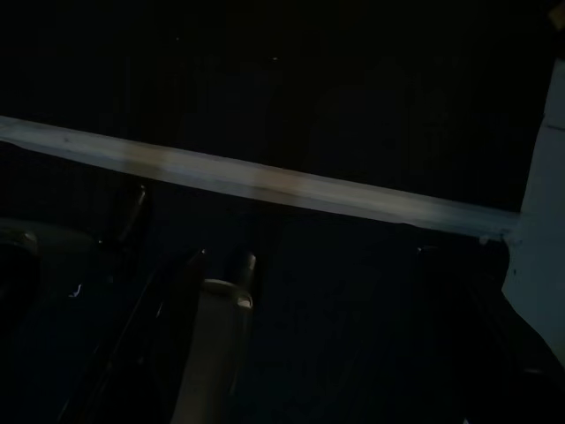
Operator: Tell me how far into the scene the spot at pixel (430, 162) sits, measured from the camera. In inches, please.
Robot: Roughly 26.2 inches
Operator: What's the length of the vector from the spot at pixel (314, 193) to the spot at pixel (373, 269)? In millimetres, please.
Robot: Roughly 183 millimetres
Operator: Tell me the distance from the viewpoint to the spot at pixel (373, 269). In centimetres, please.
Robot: Roughly 68.1 centimetres
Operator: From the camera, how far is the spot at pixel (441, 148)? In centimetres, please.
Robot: Roughly 66.5 centimetres
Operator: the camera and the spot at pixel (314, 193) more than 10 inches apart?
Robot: Yep
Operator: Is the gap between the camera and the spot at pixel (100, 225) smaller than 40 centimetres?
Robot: Nope
